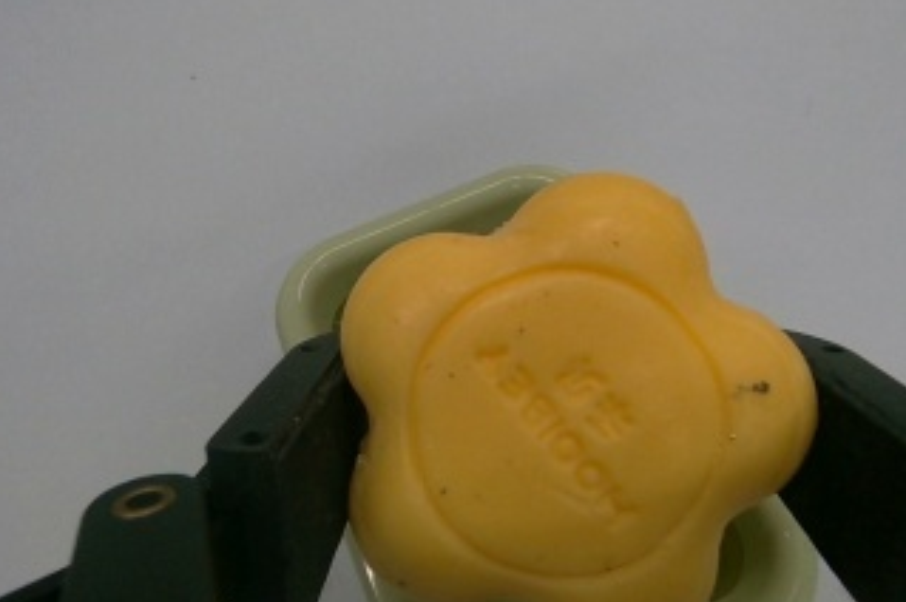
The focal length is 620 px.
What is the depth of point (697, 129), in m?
0.203
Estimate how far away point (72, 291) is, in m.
0.188
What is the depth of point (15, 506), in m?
0.162
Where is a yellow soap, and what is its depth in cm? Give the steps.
Location: (586, 398)
Edges: (429, 601), (684, 211)
Size in pixels = √((684 − 429)² + (601 − 211)²) = 466 px
True size ≈ 5.6 cm
Depth = focal length × true size ÷ size in pixels = 620 × 5.6 ÷ 466 = 7.5 cm
